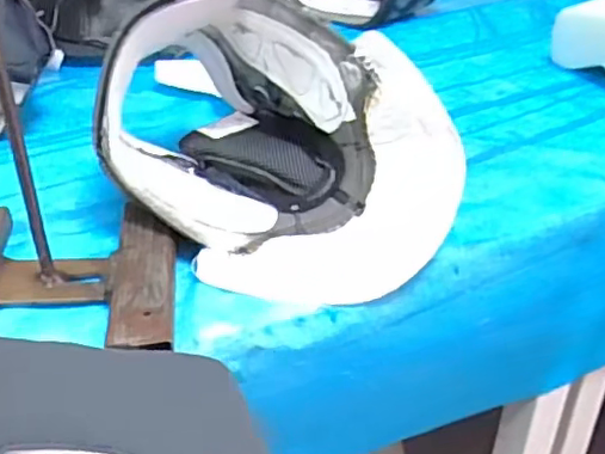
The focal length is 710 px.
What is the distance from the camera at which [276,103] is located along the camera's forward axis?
588 mm

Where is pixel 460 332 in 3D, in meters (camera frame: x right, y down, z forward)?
(0.121, 0.081, 0.560)

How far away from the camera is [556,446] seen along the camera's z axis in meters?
0.789

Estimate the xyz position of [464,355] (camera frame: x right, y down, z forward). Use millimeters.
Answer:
(130, 104, 588)

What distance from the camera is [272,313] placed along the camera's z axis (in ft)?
1.525

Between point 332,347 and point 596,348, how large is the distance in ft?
1.099

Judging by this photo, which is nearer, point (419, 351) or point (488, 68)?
point (419, 351)

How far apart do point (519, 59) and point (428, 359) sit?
467 millimetres

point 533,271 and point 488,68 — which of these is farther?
point 488,68

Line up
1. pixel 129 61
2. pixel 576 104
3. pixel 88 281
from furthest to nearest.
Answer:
pixel 576 104 → pixel 129 61 → pixel 88 281

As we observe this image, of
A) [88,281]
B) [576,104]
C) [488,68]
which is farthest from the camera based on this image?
[488,68]

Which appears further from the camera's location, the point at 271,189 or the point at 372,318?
the point at 271,189

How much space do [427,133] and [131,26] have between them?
22.8cm

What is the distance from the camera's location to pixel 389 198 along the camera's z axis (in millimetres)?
522

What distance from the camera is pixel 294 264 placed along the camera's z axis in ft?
1.607

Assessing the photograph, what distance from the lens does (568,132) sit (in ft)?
2.265

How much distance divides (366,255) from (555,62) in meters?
0.491

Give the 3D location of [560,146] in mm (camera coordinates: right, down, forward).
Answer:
(229, -72, 651)

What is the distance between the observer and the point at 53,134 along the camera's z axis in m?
0.696

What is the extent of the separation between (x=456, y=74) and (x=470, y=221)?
0.331 meters

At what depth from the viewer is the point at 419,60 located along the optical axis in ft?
2.862

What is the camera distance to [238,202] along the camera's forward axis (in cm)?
53.3

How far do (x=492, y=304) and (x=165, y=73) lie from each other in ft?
1.364
